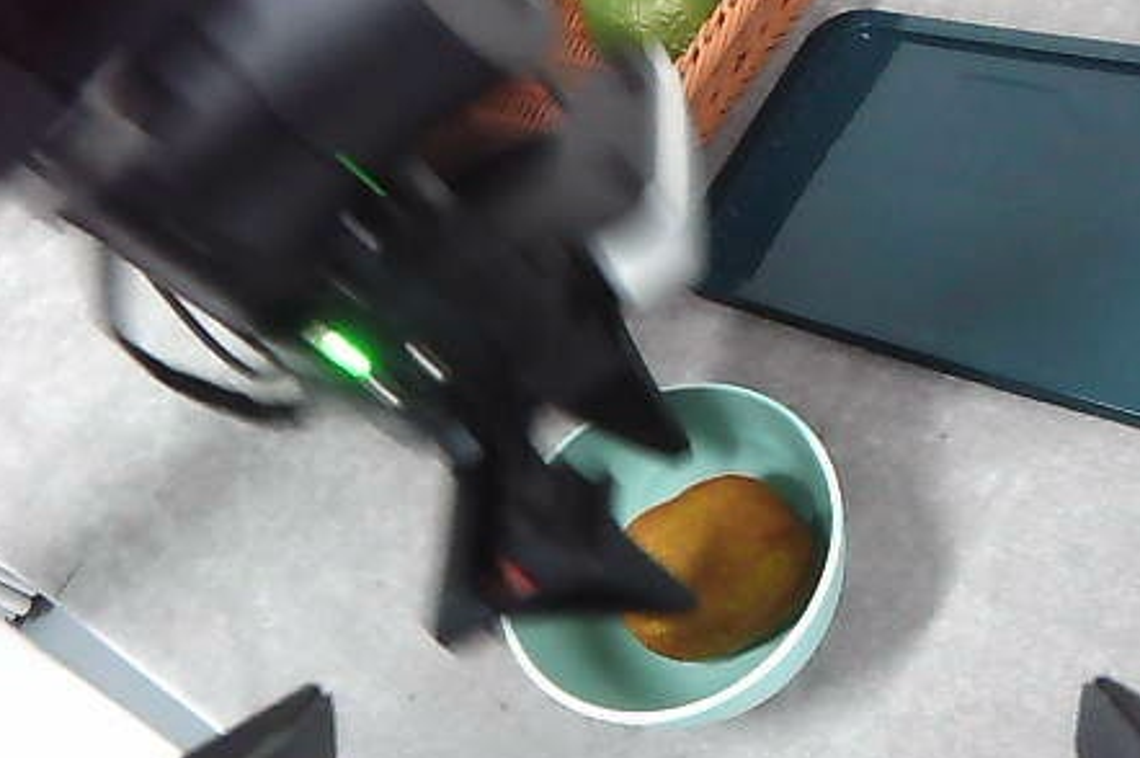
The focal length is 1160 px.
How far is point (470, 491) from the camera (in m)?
0.30
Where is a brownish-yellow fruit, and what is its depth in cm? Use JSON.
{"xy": [728, 534], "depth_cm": 38.1}
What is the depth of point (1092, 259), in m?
0.43
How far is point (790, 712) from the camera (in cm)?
39.0
